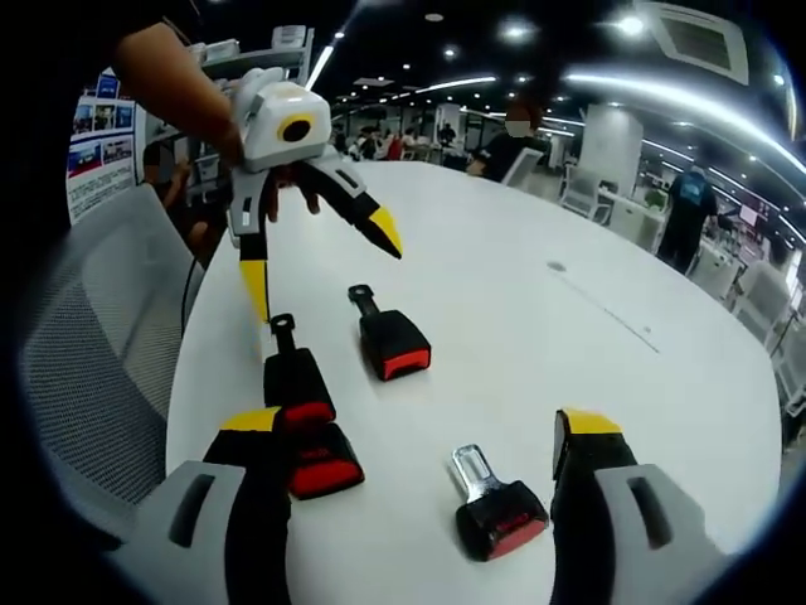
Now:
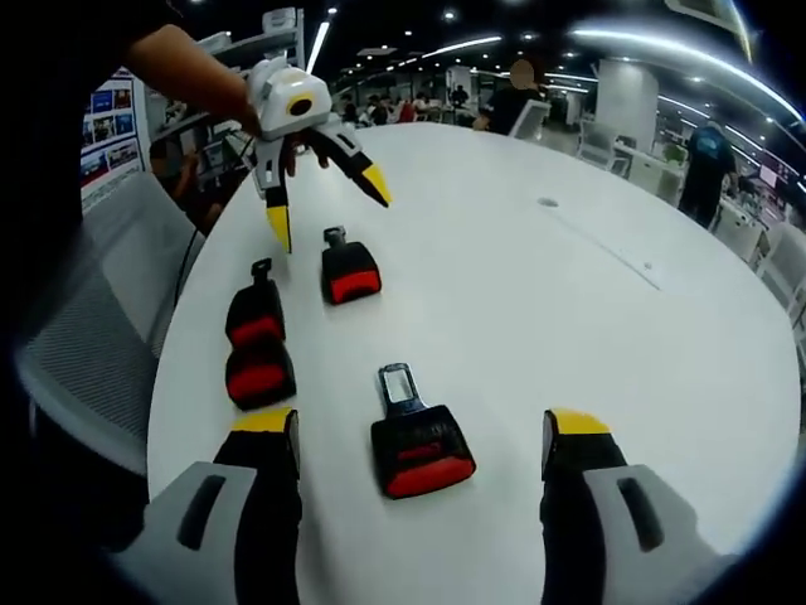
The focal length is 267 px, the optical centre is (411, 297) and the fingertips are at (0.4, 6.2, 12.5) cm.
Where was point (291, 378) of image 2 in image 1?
[357, 468]
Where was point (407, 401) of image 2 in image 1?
[484, 479]
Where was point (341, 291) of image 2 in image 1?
[392, 369]
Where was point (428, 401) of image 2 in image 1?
[503, 478]
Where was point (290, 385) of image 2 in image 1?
[358, 475]
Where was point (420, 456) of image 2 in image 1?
[512, 525]
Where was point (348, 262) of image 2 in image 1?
[394, 335]
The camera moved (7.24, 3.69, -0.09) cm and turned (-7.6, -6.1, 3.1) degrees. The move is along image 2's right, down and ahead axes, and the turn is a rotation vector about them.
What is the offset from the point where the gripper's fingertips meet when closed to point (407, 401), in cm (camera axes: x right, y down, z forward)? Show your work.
Same point in image 1: (484, 479)
Lens distortion: too large to triangulate
Depth by eye ≈ 15.2 cm
Right of the camera ≈ -0.3 cm
Down from the camera ≈ 6.3 cm
Offset = (right, down, depth) − fingertips = (-0.3, 6.3, 15.2) − (0.4, 6.2, 12.5) = (-0.7, 0.1, 2.7) cm
Would the fingertips close on that exact spot? no
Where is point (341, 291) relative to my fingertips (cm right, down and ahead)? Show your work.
Same point in image 1: (392, 369)
Lens distortion: small
With the camera's turn undone = (392, 369) rotated by (7.6, 6.1, -3.1) degrees = (423, 332)
Shift in x = 423 − 341 = 82 px
Pixels from centre = 423 − 411 = 12 px
Depth = (focal length × move right − pixels from centre × move ahead) ÷ shift = (267 × 7.24 − 12 × (-0.09)) ÷ 82 = (1933.08 − (-1.08)) ÷ 82 = 1934.16 ÷ 82 = 23.6 cm
Right of the camera = (x − centre x) × depth ÷ focal length = (341 − 411) × 23.6 ÷ 267 = -6.2 cm
Down from the camera = (y − centre y) × depth ÷ focal length = (291 − 297) × 23.6 ÷ 267 = -0.5 cm
Offset = (right, down, depth) − fingertips = (-6.2, -0.5, 23.6) − (0.4, 6.2, 12.5) = (-6.6, -6.7, 11.1) cm
Would the fingertips close on that exact spot? no
